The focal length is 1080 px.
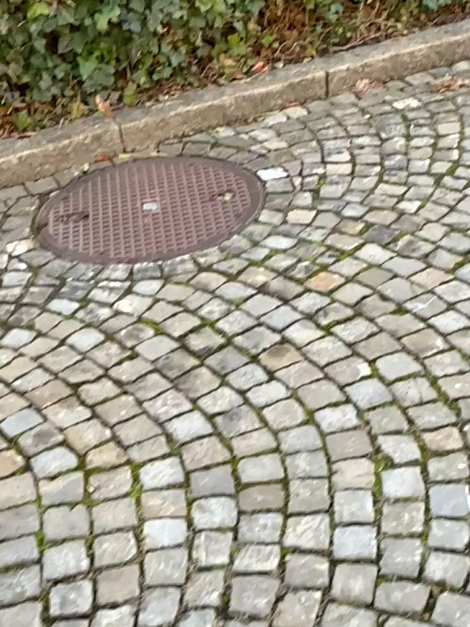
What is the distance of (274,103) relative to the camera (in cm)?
409

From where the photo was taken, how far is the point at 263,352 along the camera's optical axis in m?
2.73

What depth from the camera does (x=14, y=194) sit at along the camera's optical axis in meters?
3.75

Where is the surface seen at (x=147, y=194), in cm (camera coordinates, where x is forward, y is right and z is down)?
(360, -29, -39)

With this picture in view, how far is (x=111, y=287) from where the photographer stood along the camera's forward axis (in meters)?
3.11

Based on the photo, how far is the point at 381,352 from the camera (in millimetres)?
2683

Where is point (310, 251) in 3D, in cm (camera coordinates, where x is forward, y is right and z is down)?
(318, 22, -18)

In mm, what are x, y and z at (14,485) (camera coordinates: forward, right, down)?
(2390, -490, 382)

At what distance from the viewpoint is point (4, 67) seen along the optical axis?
12.7ft

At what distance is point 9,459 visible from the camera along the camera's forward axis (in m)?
2.47

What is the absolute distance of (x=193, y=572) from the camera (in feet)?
6.87

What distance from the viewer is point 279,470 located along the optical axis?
233cm
